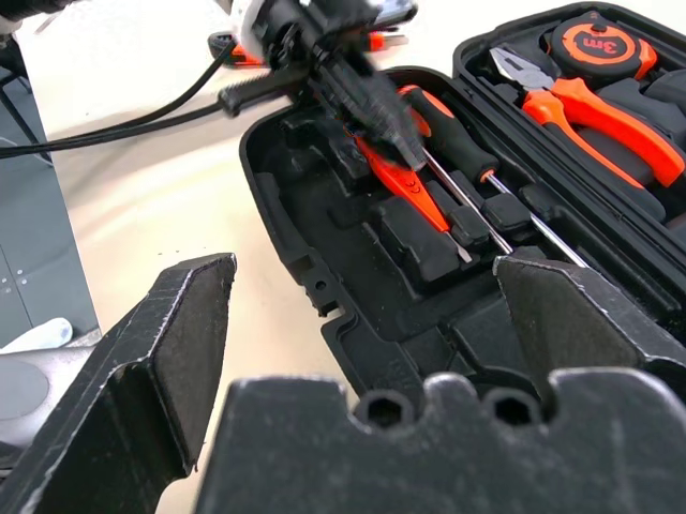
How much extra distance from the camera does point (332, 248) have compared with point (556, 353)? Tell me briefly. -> 13.4 centimetres farther.
